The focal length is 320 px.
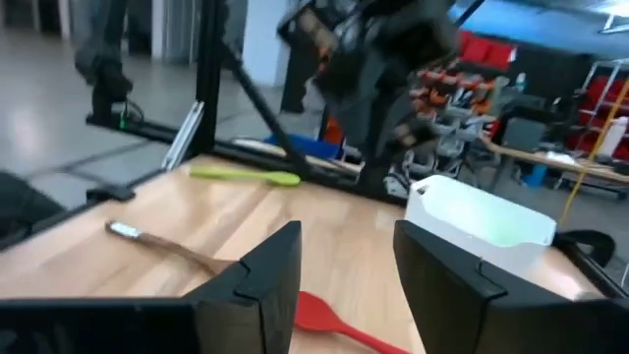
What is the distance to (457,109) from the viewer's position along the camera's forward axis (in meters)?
1.974

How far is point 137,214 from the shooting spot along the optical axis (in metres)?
0.423

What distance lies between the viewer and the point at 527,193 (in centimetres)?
357.9

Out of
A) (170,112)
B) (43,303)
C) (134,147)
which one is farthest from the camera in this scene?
(170,112)

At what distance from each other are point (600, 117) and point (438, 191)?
4.306 metres

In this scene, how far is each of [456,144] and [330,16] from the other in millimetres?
2002

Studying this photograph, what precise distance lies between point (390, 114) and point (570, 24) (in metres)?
5.116

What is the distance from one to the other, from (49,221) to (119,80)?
1.386ft

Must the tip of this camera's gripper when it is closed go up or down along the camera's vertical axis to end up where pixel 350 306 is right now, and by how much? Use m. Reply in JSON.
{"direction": "down", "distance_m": 0.121}

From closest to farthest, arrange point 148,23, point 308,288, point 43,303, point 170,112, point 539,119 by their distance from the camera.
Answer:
point 43,303 → point 308,288 → point 539,119 → point 170,112 → point 148,23

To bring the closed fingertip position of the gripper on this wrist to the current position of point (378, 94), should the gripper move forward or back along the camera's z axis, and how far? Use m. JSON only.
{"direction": "forward", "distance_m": 0.169}

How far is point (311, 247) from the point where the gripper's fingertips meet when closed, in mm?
335

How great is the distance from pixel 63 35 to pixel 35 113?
2.503 m

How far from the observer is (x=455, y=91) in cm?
200.7

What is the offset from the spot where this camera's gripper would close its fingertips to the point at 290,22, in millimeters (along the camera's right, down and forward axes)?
(-32, -145, 147)

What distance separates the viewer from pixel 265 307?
0.199 ft

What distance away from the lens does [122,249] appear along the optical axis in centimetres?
35.7

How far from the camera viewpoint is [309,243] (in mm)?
442

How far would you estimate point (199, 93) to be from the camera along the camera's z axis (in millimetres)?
622

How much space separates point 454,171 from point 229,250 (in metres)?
2.098

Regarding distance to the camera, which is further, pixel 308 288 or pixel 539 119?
pixel 539 119

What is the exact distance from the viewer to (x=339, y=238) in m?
0.471

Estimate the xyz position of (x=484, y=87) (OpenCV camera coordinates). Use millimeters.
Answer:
(1052, -578, 1984)

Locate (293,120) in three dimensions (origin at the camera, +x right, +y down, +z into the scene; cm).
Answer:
(-30.3, -74.7, 406.9)

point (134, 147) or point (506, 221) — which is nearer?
point (506, 221)

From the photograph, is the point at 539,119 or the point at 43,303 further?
the point at 539,119

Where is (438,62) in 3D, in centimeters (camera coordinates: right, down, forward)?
(10.7, -10.2, 27.7)
